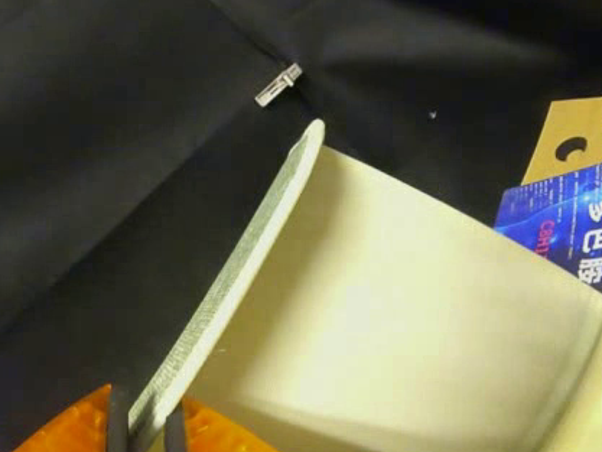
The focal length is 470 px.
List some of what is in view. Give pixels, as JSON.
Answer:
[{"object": "lid", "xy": [243, 257]}]

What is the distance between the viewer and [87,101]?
25.39 inches

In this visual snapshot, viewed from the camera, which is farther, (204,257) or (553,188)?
(204,257)

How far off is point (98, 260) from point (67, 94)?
0.980 ft

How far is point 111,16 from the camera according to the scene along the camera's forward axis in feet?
2.183

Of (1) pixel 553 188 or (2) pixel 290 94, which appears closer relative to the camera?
(1) pixel 553 188

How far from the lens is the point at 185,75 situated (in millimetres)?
734

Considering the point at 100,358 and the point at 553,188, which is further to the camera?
the point at 100,358

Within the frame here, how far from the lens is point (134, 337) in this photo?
0.686m

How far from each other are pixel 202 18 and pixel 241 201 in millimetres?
381

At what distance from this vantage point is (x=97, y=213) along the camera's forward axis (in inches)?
25.67

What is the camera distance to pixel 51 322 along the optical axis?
2.013ft

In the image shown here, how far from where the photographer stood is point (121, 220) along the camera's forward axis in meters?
0.674

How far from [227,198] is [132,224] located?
6.57 inches

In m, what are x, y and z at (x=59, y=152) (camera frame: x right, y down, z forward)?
(-0.350, -0.125, 0.623)

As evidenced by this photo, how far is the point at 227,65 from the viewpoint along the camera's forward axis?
77.6cm

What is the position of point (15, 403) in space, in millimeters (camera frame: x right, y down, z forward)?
(-409, 325, 579)

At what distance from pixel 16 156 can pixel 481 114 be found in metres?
0.774
